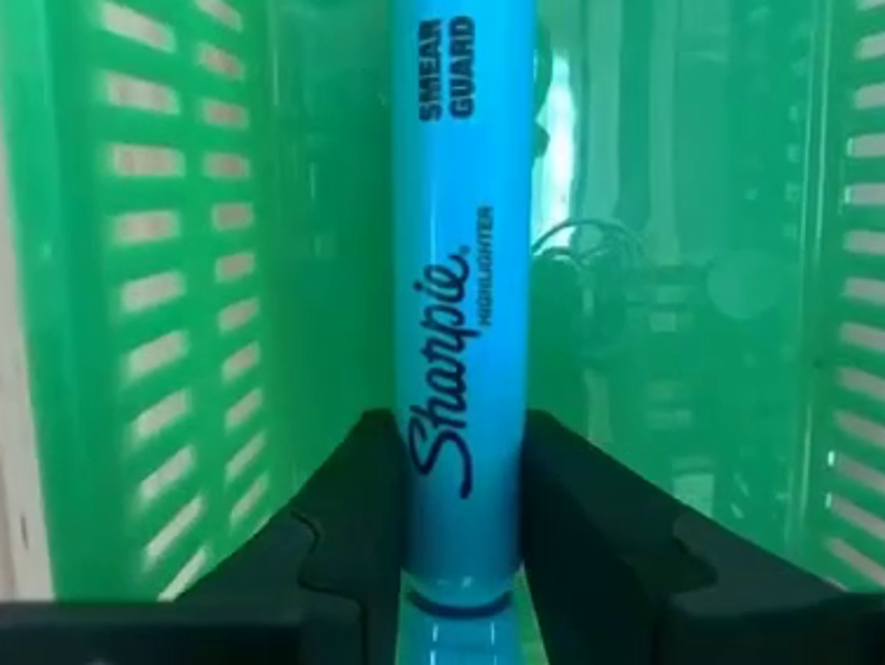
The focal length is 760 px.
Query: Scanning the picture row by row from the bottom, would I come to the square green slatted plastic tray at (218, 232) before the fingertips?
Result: No.
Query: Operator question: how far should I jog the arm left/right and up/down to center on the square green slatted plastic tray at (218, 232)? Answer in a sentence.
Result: Shift it 37 millimetres left and 23 millimetres up.
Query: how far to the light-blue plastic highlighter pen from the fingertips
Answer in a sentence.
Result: I estimate 32 millimetres.
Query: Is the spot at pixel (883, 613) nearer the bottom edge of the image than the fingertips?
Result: Yes.
